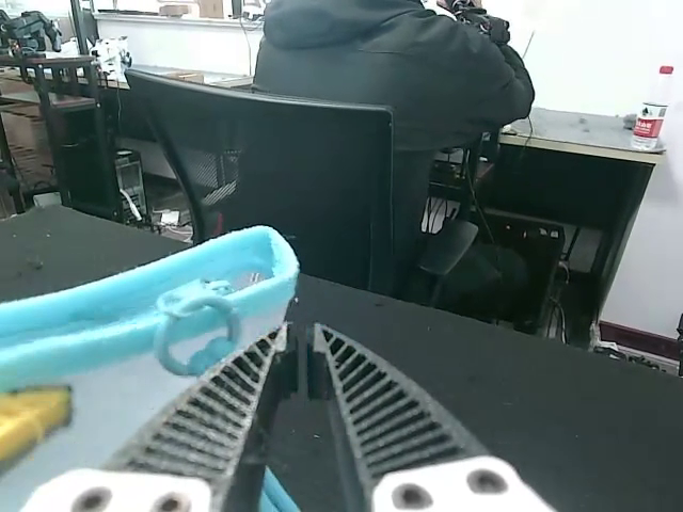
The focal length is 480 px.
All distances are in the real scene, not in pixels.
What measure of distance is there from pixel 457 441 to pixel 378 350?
329 millimetres

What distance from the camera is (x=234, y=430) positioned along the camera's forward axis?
0.303 feet

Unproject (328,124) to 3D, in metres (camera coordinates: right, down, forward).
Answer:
(-0.010, -0.171, 0.650)

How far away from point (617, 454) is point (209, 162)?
65.6 cm

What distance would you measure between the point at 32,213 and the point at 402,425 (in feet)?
2.22

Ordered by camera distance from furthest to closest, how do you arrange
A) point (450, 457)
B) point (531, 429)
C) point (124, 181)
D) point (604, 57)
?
1. point (124, 181)
2. point (604, 57)
3. point (531, 429)
4. point (450, 457)

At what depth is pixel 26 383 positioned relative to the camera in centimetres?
12.8

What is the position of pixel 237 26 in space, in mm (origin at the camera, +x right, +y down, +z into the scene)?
(-401, -920, 1982)

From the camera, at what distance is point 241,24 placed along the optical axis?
6.456 feet

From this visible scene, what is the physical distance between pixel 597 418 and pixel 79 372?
1.160 ft

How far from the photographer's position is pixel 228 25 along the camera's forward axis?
1.99 meters

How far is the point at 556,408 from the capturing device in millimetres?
362

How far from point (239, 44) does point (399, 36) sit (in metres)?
1.52

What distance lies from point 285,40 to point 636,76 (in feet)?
3.42

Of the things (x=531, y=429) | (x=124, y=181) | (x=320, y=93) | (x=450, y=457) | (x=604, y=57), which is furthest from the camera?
(x=124, y=181)

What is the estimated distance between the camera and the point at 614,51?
1295 mm

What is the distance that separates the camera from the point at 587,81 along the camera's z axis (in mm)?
1350

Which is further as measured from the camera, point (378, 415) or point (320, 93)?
point (320, 93)

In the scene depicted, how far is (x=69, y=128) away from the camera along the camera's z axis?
5.789 ft

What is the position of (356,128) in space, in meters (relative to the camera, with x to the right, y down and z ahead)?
(0.028, -0.163, 0.641)

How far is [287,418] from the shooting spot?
34.6cm
